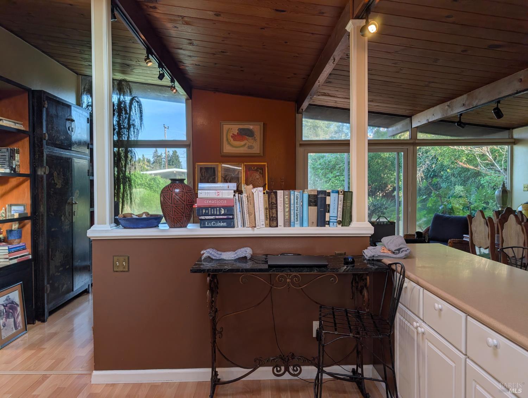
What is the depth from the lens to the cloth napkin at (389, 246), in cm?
248.0
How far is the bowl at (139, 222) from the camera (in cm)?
263.0
